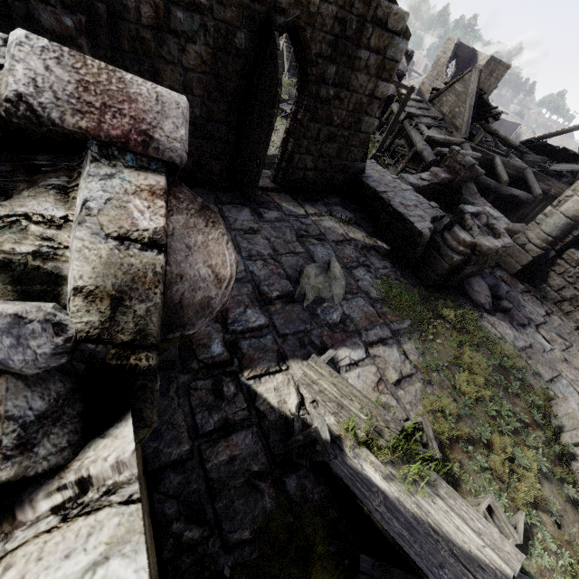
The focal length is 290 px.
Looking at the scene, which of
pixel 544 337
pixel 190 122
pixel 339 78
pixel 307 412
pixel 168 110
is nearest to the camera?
pixel 168 110

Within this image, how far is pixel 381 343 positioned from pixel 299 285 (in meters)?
2.25

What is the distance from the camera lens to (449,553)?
350 centimetres

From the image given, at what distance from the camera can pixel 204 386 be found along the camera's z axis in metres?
4.61

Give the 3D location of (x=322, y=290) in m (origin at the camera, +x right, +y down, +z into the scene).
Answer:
(0.79, 0.03, 6.90)

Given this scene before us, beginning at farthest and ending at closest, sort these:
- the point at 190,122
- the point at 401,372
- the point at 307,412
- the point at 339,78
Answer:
the point at 339,78
the point at 190,122
the point at 401,372
the point at 307,412

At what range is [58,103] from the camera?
36.8 inches

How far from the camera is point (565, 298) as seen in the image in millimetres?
10281

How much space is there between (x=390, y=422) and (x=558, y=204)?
34.8 ft

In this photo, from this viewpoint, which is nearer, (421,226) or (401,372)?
(401,372)

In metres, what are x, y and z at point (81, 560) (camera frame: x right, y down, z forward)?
(-0.40, 0.52, 0.56)

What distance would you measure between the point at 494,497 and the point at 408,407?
5.91 ft

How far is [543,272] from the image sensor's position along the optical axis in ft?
35.2

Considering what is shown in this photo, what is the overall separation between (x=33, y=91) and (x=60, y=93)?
2.7 inches

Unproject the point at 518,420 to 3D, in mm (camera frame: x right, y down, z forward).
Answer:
(4837, 2757, 6105)

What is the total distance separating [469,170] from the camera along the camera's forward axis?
1248 cm

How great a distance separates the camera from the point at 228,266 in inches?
46.0

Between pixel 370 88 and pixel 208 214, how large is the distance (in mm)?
9211

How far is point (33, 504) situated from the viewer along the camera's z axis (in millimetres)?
706

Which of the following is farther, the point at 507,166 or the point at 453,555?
the point at 507,166

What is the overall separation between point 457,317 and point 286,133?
7.11m

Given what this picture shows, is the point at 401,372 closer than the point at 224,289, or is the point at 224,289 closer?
the point at 224,289

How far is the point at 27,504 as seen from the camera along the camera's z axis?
71 centimetres
